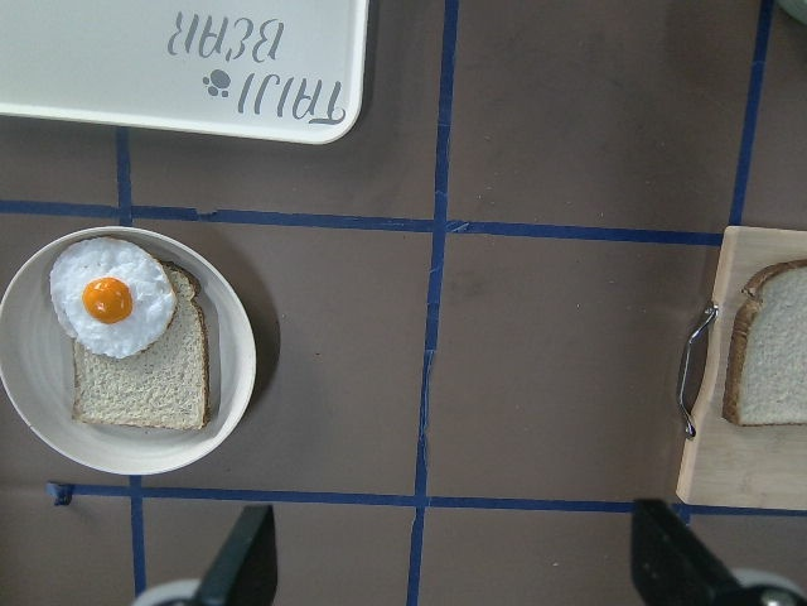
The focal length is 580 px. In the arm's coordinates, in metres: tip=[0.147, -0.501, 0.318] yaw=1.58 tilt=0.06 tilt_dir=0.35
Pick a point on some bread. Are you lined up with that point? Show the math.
Bread: pixel (766, 373)
Spot straight below the gripper: (414, 317)
Gap right in the picture ≈ 0.282 m
Gap up in the picture ≈ -0.049 m
Picture right, in the arm's axes = (cos(yaw), sin(yaw)) = (cos(1.58), sin(1.58)) = (-0.009, 1.000)
Picture up, in the arm's axes = (-sin(yaw), cos(yaw)) = (-1.000, -0.009)
Move = gap right × picture right + gap up × picture up = 0.282 × (-0.009, 1.000) + (-0.049) × (-1.000, -0.009) = (0.046, 0.282) m
Target = tip + move = (0.147, -0.501) + (0.046, 0.282) = (0.193, -0.219) m
Distance to move = √(0.046² + 0.282²) = 0.286 m
Lined up (within 0.02 m)? 0.286 ≥ 0.02, so no
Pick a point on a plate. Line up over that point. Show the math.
Plate: pixel (34, 346)
Spot straight below the gripper: (414, 317)
Gap right in the picture ≈ -0.303 m
Gap up in the picture ≈ -0.014 m
Picture right, in the arm's axes = (cos(yaw), sin(yaw)) = (cos(1.58), sin(1.58)) = (-0.009, 1.000)
Picture up, in the arm's axes = (-sin(yaw), cos(yaw)) = (-1.000, -0.009)
Move = gap right × picture right + gap up × picture up = -0.303 × (-0.009, 1.000) + (-0.014) × (-1.000, -0.009) = (0.017, -0.303) m
Target = tip + move = (0.147, -0.501) + (0.017, -0.303) = (0.164, -0.804) m
Distance to move = √(0.017² + (-0.303)²) = 0.303 m
Lined up before moving (within 0.02 m)? 0.303 ≥ 0.02, so no
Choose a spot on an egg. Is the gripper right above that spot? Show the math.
Egg: pixel (114, 297)
Spot straight below the gripper: (414, 317)
Gap right in the picture ≈ -0.223 m
Gap up in the picture ≈ 0.027 m
Picture right, in the arm's axes = (cos(yaw), sin(yaw)) = (cos(1.58), sin(1.58)) = (-0.009, 1.000)
Picture up, in the arm's axes = (-sin(yaw), cos(yaw)) = (-1.000, -0.009)
Move = gap right × picture right + gap up × picture up = -0.223 × (-0.009, 1.000) + 0.027 × (-1.000, -0.009) = (-0.025, -0.223) m
Target = tip + move = (0.147, -0.501) + (-0.025, -0.223) = (0.122, -0.724) m
Distance to move = √((-0.025)² + (-0.223)²) = 0.224 m
Lined up (within 0.02 m)? 0.224 ≥ 0.02, so no
